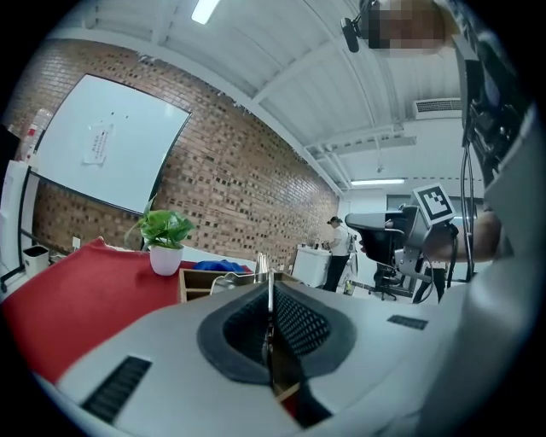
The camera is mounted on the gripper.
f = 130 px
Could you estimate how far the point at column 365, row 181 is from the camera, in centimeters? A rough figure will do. about 291 cm
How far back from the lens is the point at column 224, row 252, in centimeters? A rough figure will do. about 153 cm
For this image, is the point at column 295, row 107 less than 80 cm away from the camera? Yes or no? no
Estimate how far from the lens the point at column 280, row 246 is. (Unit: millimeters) about 2210 mm
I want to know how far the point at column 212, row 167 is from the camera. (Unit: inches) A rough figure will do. about 53 in
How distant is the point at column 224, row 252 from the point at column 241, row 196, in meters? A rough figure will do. about 0.74 m
